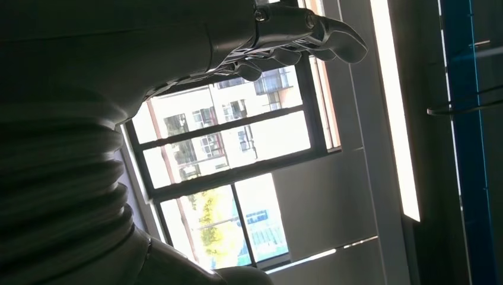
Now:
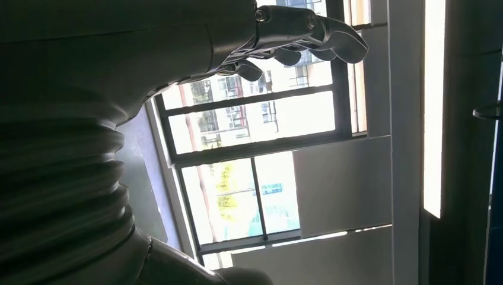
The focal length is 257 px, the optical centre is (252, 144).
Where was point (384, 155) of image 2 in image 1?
[360, 167]
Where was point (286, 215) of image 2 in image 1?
[275, 242]
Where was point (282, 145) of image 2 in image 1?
[261, 168]
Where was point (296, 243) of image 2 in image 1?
[287, 267]
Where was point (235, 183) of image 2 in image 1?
[218, 215]
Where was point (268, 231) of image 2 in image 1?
[256, 259]
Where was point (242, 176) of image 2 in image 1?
[225, 207]
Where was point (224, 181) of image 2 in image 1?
[207, 215]
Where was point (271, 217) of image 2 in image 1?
[259, 246]
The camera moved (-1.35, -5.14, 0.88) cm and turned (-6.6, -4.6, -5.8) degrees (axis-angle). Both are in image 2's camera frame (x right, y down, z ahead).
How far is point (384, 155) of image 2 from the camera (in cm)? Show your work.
Same point in image 1: (360, 167)
Lens distortion: small
With the camera's turn undone = (360, 167) rotated by (6.6, 4.6, 5.8) degrees = (383, 150)
Disparity in y = 150 − 155 = -5 px, too small to triangulate
Depth ≈ 290.3 cm
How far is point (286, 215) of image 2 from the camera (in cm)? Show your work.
Same point in image 1: (275, 242)
Lens distortion: small
With the camera's turn undone = (275, 242) rotated by (6.6, 4.6, 5.8) degrees = (286, 213)
Disparity in y = 213 − 215 = -2 px, too small to triangulate
Depth ≈ 321.0 cm
